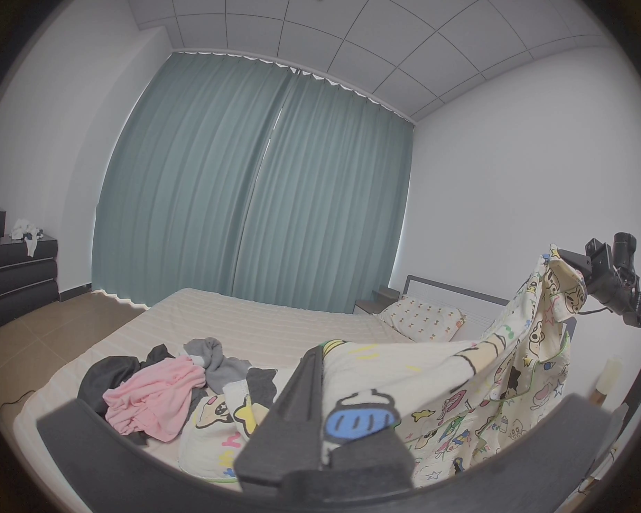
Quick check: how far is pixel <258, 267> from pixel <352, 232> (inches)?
The distance from pixel <258, 267> to pixel <352, 232> is 39.1 inches.
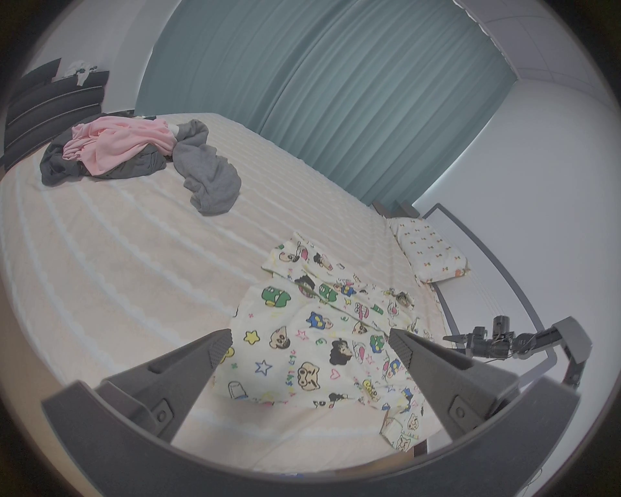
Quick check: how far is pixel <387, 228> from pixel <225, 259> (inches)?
The distance from pixel <387, 228> to pixel <225, 259> is 46.3 inches.
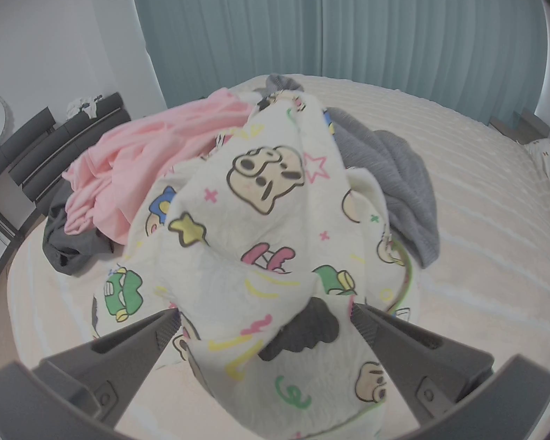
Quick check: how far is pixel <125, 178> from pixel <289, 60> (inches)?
The distance from pixel <125, 178> to pixel <289, 60> is 55.1 inches.
